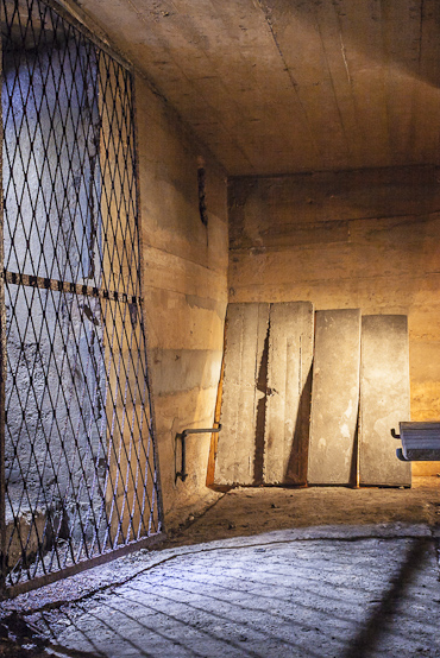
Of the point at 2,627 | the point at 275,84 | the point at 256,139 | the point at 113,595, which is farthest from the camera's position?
the point at 256,139

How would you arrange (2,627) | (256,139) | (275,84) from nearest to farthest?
(2,627) < (275,84) < (256,139)

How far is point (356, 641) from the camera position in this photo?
8.05ft

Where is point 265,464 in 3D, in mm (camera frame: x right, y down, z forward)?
(411, 1222, 6042)

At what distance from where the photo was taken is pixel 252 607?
112 inches

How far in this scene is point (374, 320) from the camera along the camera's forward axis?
642 cm

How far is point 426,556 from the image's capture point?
3605 mm

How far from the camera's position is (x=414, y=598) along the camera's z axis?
9.65 feet

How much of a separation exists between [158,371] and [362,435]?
213 centimetres

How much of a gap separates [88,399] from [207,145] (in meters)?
2.92

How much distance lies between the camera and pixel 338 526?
14.2 ft

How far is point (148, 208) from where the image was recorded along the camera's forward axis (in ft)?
15.4

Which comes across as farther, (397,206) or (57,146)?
(397,206)

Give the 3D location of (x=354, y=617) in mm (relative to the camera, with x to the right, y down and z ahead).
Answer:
(545, 1163, 2701)

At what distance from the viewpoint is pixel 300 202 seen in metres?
6.77

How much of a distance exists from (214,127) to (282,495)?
3.07m

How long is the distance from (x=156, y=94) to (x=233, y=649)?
376 cm

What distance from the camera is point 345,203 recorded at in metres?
6.66

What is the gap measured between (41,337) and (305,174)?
3662 millimetres

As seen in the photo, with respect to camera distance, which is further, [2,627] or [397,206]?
[397,206]

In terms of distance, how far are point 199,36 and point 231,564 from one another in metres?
3.01

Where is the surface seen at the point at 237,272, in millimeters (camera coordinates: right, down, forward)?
(175, -572, 6882)

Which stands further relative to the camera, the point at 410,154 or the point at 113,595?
the point at 410,154
